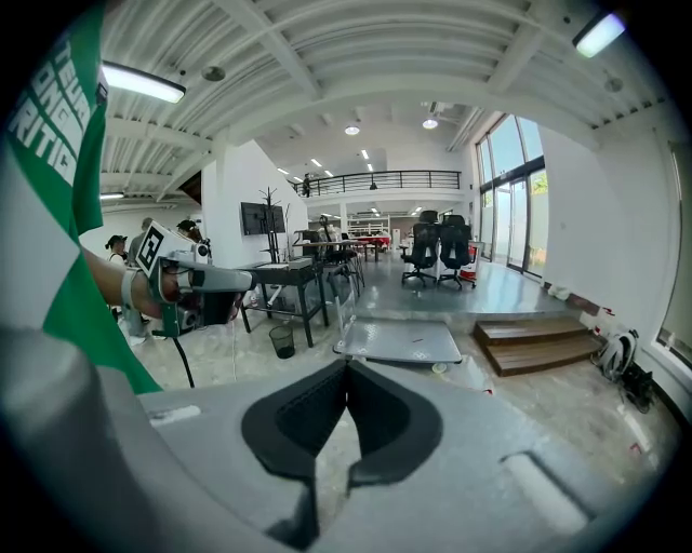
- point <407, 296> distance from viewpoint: 7.1 ft
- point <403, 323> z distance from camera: 5.6 ft
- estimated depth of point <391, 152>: 20.0 ft
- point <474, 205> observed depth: 16.1 ft
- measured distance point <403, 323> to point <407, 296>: 1.8 ft
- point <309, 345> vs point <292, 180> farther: point <292, 180>
